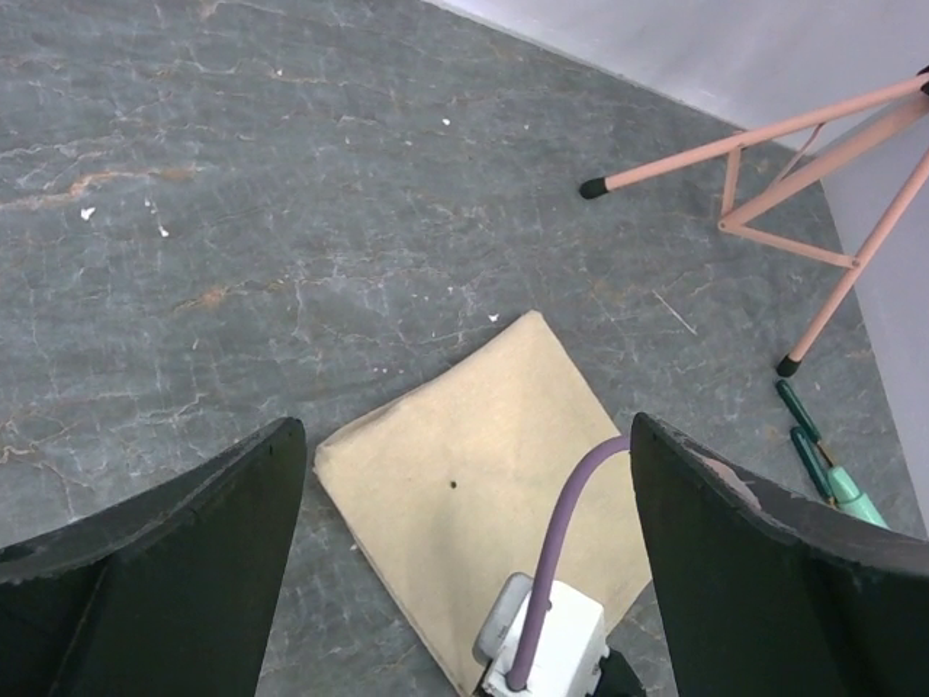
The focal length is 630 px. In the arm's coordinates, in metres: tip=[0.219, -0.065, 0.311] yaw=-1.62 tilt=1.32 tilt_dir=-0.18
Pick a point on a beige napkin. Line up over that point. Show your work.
Beige napkin: pixel (443, 471)
Where the gripper would land: (247, 548)
Error right in the picture ≈ 0.131 m
Error up in the picture ≈ 0.060 m
Picture right, in the arm's axes = (cos(yaw), sin(yaw)) = (cos(-1.62), sin(-1.62)) = (-0.049, -0.999)
Picture up, in the arm's axes = (-sin(yaw), cos(yaw)) = (0.999, -0.049)
Move = error right × picture right + error up × picture up = 0.131 × (-0.049, -0.999) + 0.060 × (0.999, -0.049) = (0.054, -0.134) m
New position = tip + move = (0.219, -0.065) + (0.054, -0.134) = (0.273, -0.199) m
Distance to move = √(0.054² + (-0.134)²) = 0.144 m
Lined up already (within 0.02 m)? 0.144 ≥ 0.02, so no
